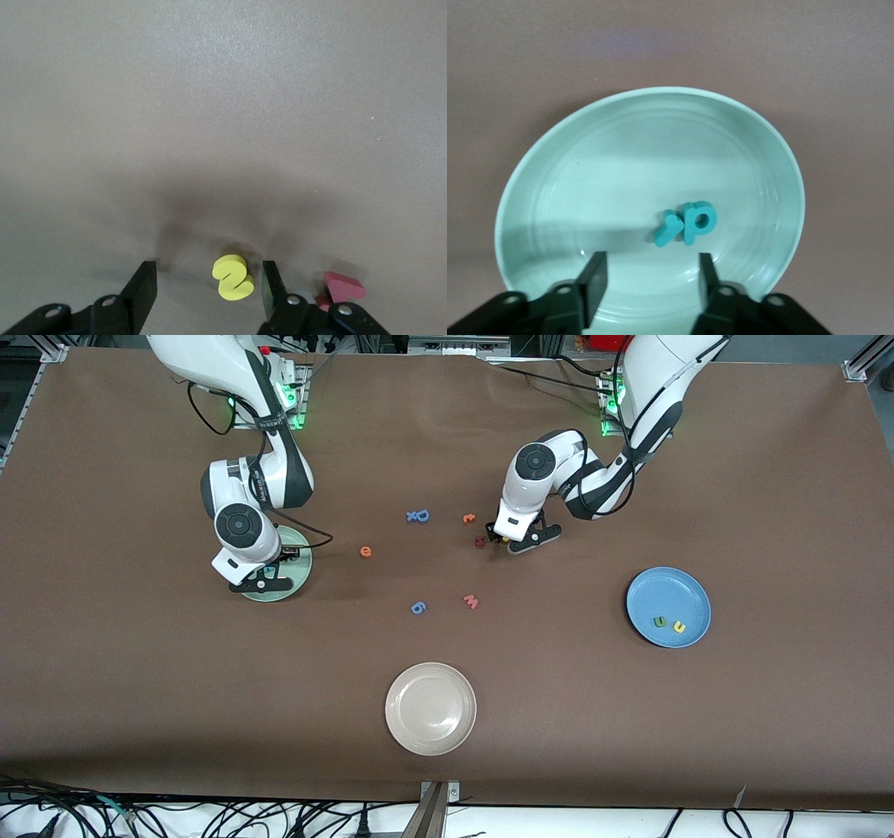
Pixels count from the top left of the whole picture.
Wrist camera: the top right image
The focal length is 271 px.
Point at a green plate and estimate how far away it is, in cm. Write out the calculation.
Location: (586, 153)
Edges: (497, 211), (805, 211)
Span in the image = 805 - 497 = 308 px
True span: about 19.2 cm
Depth = focal length * true span / span in the image = 271 * 19.2 / 308 = 16.9 cm
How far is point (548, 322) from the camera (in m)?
0.090
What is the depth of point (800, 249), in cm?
23.8
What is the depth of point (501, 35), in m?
0.140
